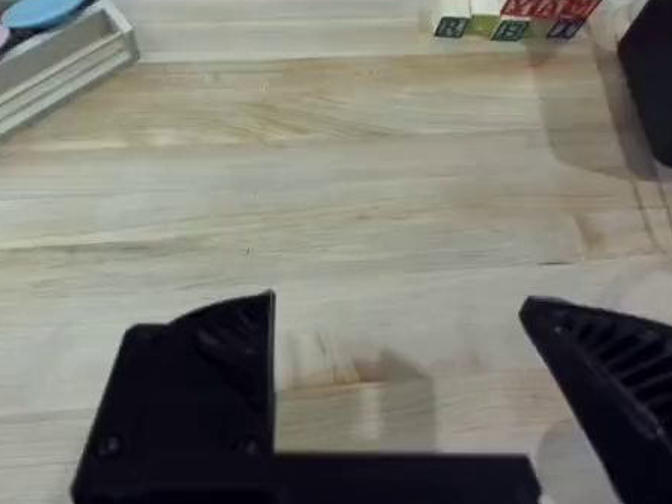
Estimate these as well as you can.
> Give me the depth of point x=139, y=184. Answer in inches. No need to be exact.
19 in from the camera.
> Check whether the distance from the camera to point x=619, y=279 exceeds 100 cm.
Nope
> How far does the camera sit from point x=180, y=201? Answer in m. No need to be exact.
Around 0.48 m.
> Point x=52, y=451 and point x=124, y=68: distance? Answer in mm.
Around 352 mm.
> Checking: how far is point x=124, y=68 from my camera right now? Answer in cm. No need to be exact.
Close to 52 cm.
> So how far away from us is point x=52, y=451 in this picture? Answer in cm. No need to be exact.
Roughly 40 cm.
